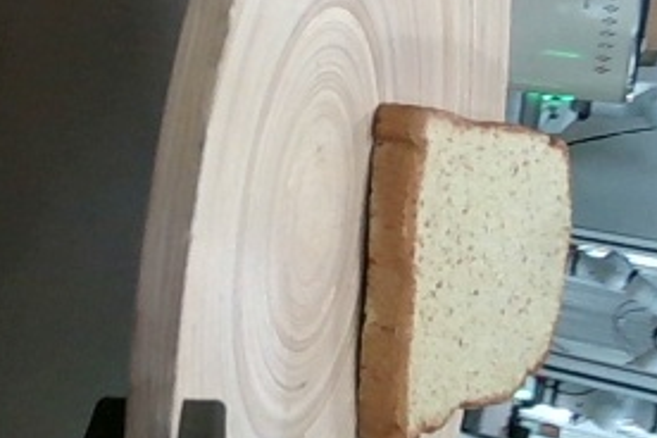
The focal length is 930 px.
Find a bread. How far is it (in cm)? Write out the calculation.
Pixel: (470, 213)
Opposite edges: (458, 407), (474, 122)
Span in the image = √((474 - 458)² + (407 - 122)²) = 285 px
Physical span ≈ 9.3 cm
Depth = focal length · physical span / span in the image = 930 · 9.3 / 285 = 30.3 cm
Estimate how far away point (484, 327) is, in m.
0.304
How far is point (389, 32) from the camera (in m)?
0.270
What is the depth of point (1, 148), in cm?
23.4
